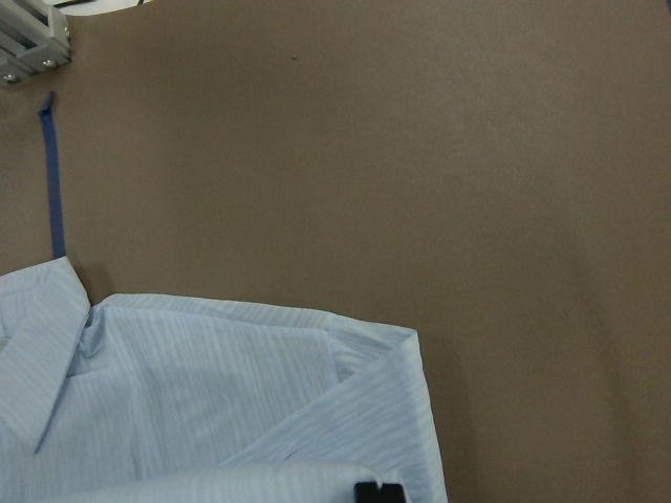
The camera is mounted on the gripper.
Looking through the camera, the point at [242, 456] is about 27.6 centimeters away.
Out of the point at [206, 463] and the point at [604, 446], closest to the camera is the point at [604, 446].
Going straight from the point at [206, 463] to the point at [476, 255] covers 19.5 centimeters.
